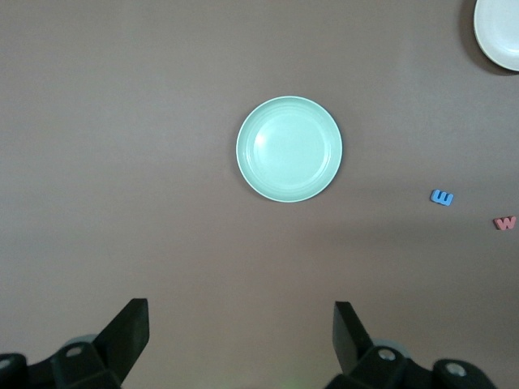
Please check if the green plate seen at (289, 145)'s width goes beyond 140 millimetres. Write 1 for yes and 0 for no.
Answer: 1
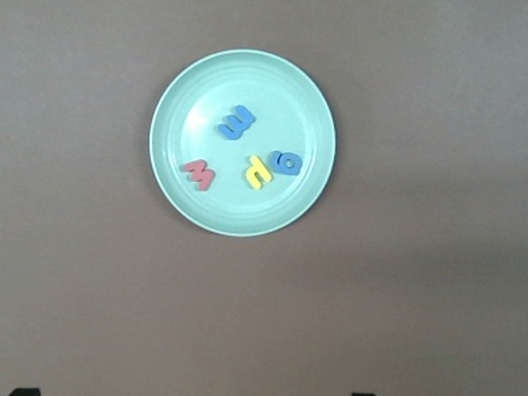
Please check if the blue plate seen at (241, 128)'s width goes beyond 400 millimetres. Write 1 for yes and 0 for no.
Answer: 0
